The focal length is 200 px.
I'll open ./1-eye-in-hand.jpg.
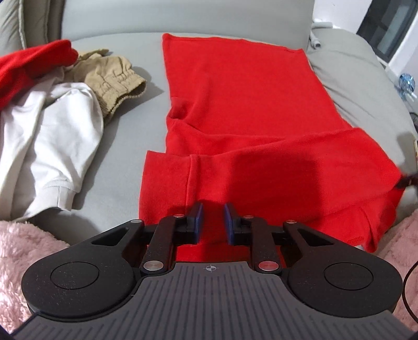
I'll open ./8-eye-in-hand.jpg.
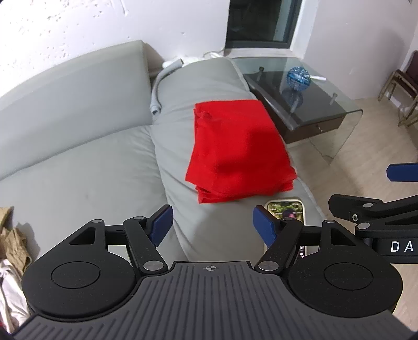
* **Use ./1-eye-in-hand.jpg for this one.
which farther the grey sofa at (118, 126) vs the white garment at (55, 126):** The grey sofa.
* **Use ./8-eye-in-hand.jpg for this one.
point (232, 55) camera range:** 85.4 cm.
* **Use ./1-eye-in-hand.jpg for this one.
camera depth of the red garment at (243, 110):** 28.9 cm.
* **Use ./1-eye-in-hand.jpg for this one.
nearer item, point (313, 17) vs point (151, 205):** Point (151, 205).
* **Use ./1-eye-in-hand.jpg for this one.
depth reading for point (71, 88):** 20.0 cm.
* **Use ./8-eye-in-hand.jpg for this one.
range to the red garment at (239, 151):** 44.9 cm.
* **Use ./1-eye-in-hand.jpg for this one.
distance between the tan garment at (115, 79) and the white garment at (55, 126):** 12.1 cm.
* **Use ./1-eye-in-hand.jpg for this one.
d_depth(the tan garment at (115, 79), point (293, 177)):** 5.1 cm.
